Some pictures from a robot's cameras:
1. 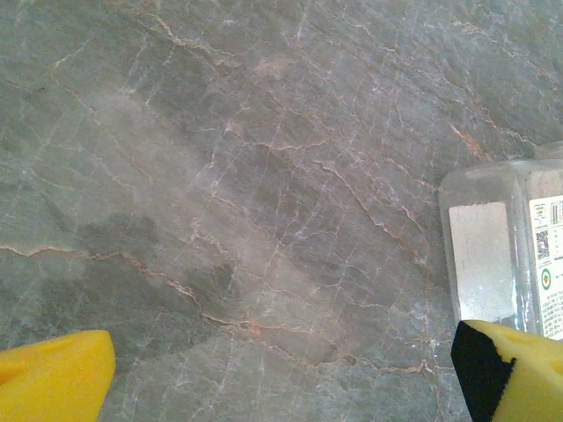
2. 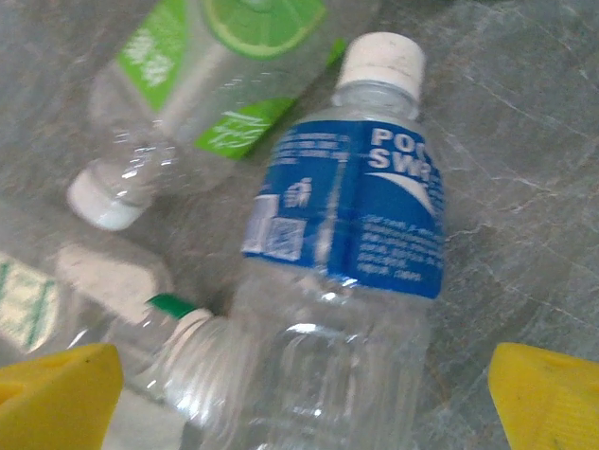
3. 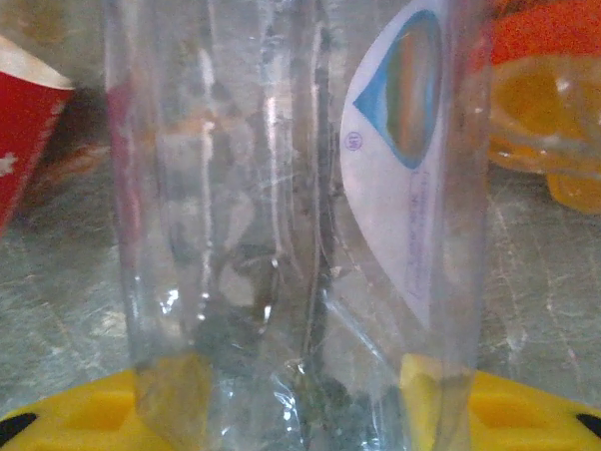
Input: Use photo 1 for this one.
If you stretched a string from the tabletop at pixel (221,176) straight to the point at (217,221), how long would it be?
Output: 2.4 cm
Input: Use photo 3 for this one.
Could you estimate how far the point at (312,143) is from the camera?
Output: 8.4 cm
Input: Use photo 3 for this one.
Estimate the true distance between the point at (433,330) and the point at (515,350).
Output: 2.4 cm
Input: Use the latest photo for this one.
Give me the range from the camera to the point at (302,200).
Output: 8.4 cm
